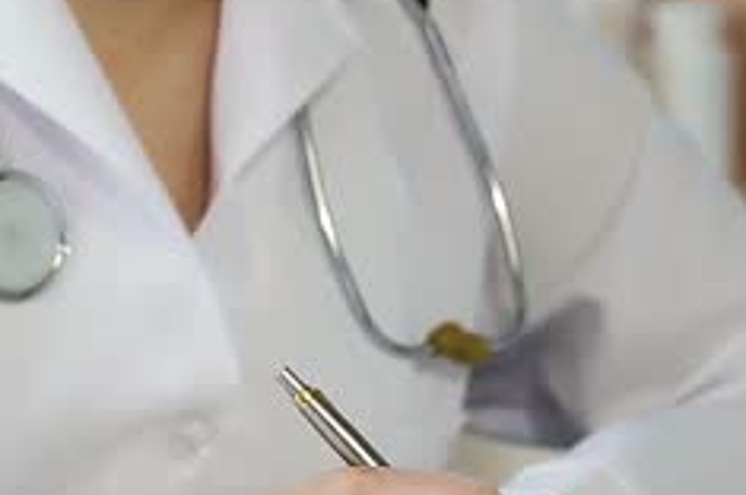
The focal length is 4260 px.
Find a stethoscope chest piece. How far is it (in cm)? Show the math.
Location: (11, 236)
Opposite edges: (1, 172), (17, 303)
Apparent size = sqrt((17 - 1)**2 + (303 - 172)**2) = 132 px
Physical size ~ 4.1 cm
Depth = focal length * physical size / apparent size = 4260 * 4.1 / 132 = 132.3 cm
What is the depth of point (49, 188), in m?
1.358
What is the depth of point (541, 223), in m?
1.605
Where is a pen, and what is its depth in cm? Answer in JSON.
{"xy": [369, 461], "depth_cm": 117.9}
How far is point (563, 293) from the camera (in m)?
1.618
